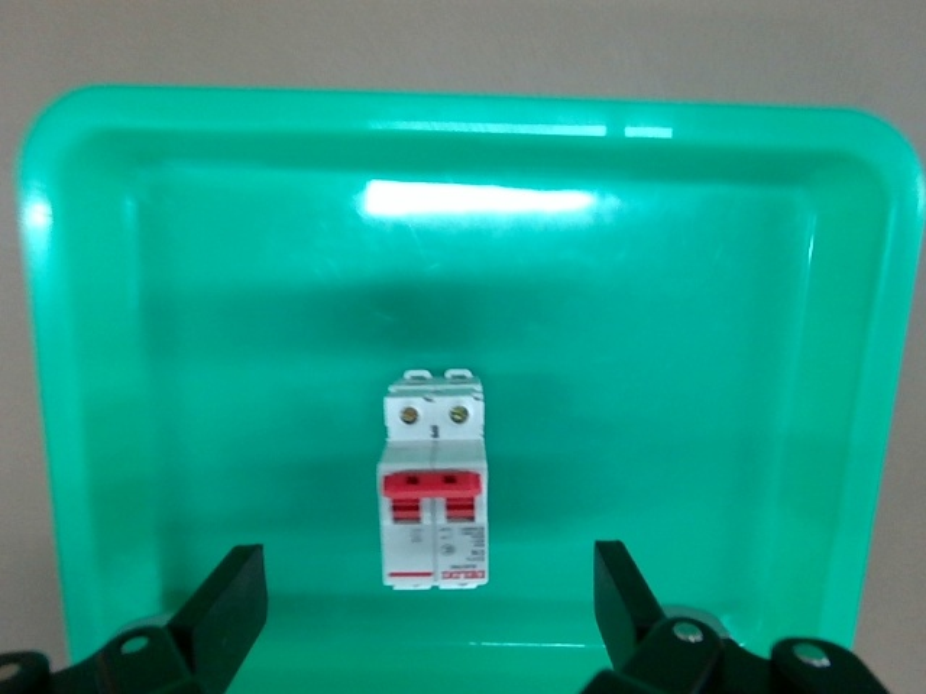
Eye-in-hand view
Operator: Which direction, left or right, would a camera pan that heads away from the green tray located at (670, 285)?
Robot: left
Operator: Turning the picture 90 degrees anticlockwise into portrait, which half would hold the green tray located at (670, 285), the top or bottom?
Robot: top
